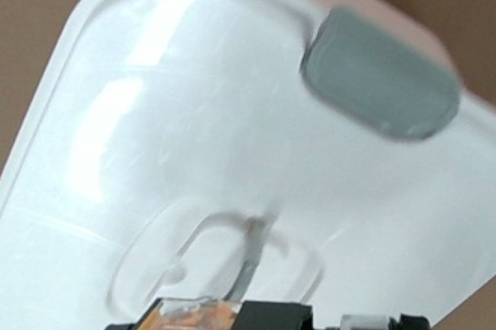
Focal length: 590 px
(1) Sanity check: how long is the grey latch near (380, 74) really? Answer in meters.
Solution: Approx. 0.065m
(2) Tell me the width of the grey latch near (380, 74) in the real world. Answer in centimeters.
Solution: Approx. 3.8cm
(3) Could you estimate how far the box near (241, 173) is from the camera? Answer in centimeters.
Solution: Approx. 27.2cm
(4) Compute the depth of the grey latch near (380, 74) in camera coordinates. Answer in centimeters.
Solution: Approx. 23.5cm
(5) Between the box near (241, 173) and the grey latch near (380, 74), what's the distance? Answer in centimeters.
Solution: Approx. 8.1cm
